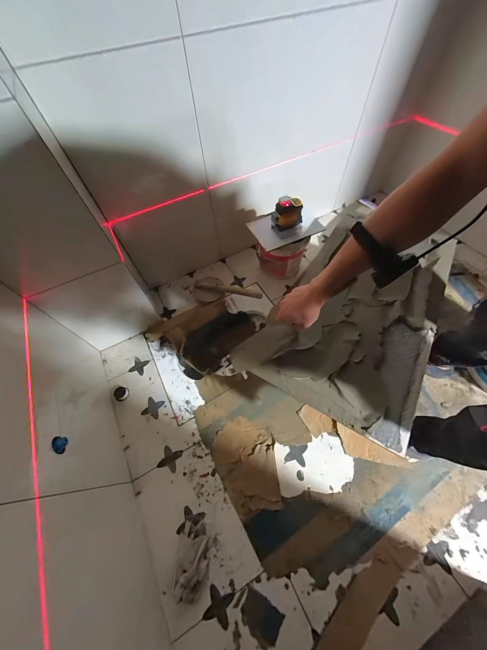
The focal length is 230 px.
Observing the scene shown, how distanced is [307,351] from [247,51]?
0.996 meters

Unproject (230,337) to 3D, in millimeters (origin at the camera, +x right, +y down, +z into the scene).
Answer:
(-66, 62, 1163)

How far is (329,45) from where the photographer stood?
0.831 m

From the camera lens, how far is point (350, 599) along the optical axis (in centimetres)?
63.2

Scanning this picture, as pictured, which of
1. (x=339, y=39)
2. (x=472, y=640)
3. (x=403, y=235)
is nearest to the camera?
(x=403, y=235)

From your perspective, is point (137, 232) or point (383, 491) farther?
point (137, 232)

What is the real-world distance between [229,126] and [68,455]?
150.5cm

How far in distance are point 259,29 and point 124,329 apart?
1.169 meters

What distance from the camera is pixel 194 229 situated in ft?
3.601

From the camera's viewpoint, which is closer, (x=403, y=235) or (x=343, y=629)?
(x=403, y=235)

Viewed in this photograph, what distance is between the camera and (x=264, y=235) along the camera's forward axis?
994 millimetres

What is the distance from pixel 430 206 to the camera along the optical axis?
0.323 metres

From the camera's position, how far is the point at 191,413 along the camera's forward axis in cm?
90.3

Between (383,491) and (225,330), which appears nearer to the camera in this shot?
(383,491)

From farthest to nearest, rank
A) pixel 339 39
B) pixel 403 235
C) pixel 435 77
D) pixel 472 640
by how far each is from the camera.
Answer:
pixel 435 77 > pixel 339 39 > pixel 472 640 > pixel 403 235

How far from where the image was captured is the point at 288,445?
0.827 m

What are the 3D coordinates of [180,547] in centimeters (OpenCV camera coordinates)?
(-18.4, 65.0, 67.2)

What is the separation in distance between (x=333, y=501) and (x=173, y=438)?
581 millimetres

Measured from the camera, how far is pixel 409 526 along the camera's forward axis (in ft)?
2.283

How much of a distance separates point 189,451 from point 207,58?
1.331m

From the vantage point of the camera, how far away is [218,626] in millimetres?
619

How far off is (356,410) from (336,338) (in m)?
0.192

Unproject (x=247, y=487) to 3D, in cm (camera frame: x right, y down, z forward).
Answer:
(1.5, 54.1, 76.4)
